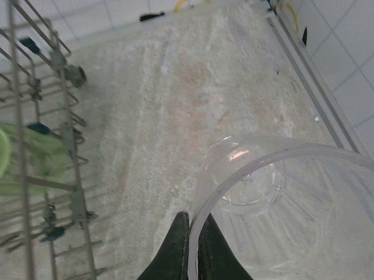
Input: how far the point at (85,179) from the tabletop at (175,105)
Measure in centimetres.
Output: approx 17 cm
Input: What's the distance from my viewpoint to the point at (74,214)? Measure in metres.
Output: Estimated at 0.23 m.
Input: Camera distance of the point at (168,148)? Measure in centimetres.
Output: 33 cm or so.
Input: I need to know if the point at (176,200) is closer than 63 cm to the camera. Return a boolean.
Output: True
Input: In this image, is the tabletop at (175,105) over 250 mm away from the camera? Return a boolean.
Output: True
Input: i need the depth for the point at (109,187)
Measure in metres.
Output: About 0.32 m from the camera.
